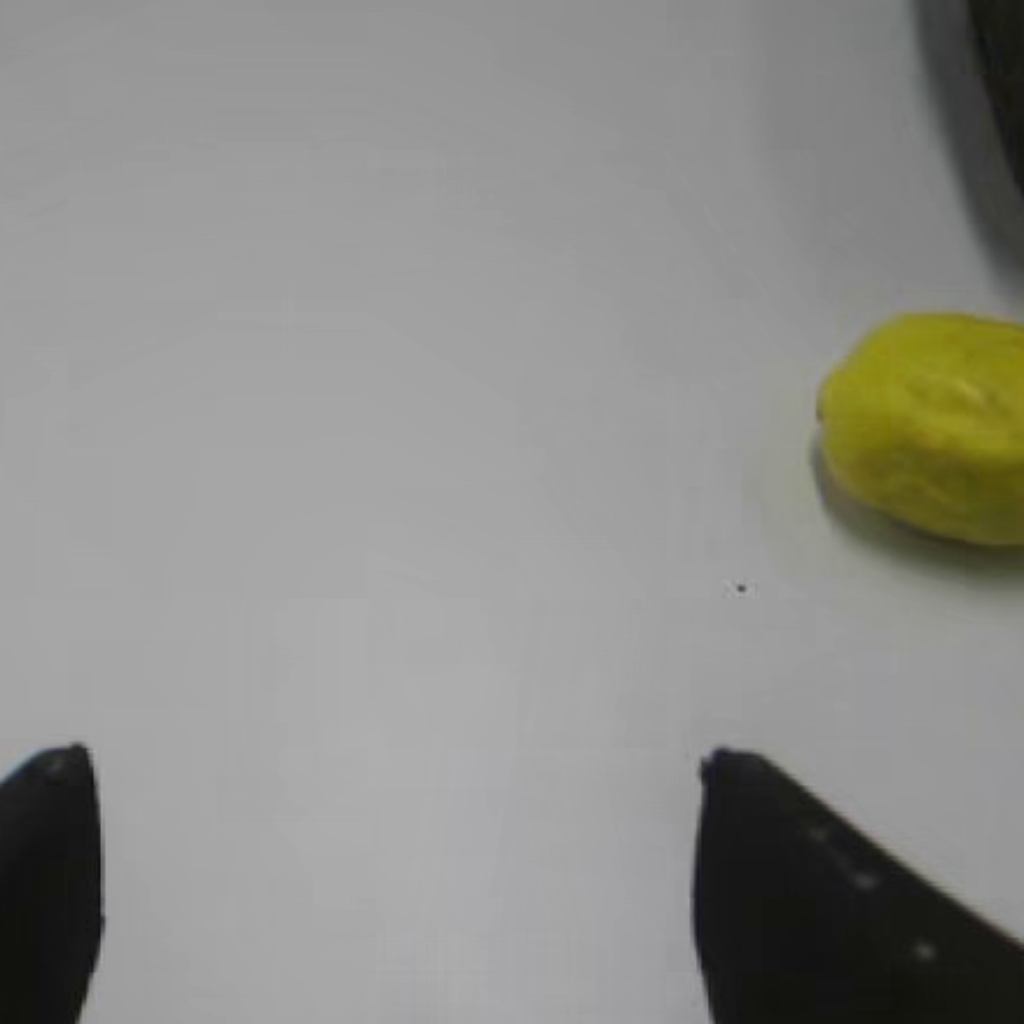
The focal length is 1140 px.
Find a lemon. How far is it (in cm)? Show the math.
Pixel: (971, 431)
Edge pixels: (965, 314), (965, 543)
Span in pixels = 543 - 314 = 229 px
True span ≈ 6.4 cm
Distance from the camera = focal length · true span / span in pixels = 1140 · 6.4 / 229 = 31.9 cm
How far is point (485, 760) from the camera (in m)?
0.323
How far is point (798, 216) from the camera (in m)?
0.412
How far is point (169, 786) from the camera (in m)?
0.327
